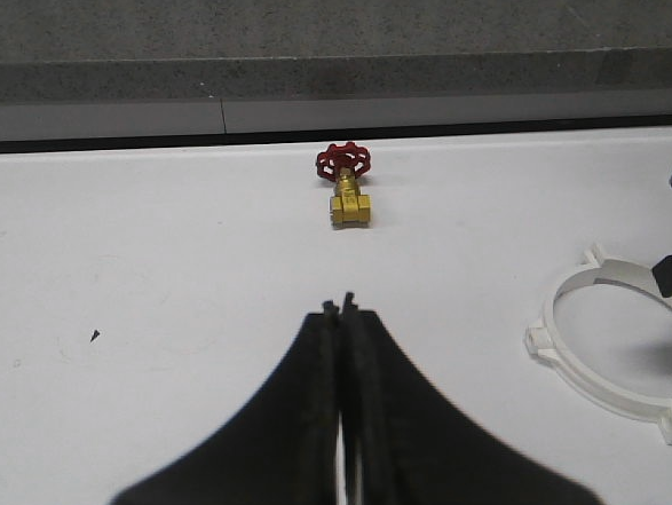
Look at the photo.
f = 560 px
Query: What's the range from the camera to the red handwheel @ [345, 158] in cm?
Result: Looks like 50.7 cm.
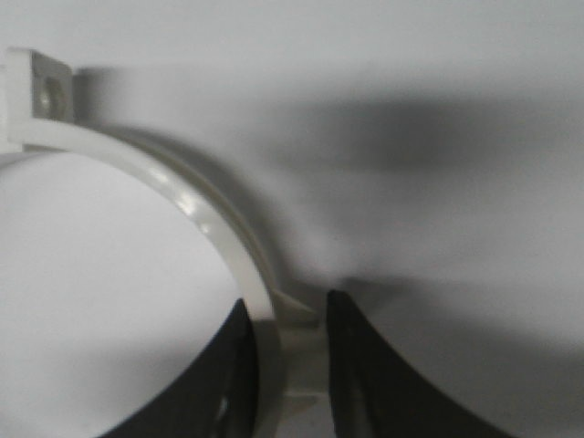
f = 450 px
Query: What's the range from the camera to the spot at [540, 16] in cm?
Result: Looks like 11.6 cm.
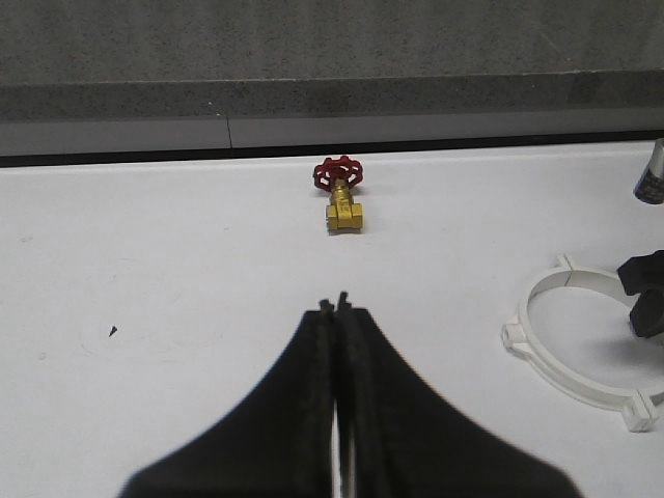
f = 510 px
Query: What's the range from the camera to the brass valve @ [341, 193] in cm?
Result: Looks like 50.0 cm.
